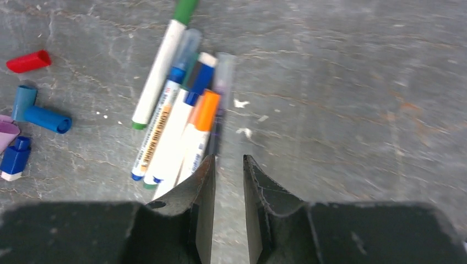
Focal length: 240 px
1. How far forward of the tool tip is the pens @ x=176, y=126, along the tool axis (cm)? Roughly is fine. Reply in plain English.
In the pointing direction, the distance still to close between the jaws and the pens @ x=176, y=126 is 4 cm.
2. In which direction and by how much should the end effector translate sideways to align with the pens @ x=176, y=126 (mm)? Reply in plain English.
The left/right gap between the gripper fingers and the pens @ x=176, y=126 measures 43 mm to the left.
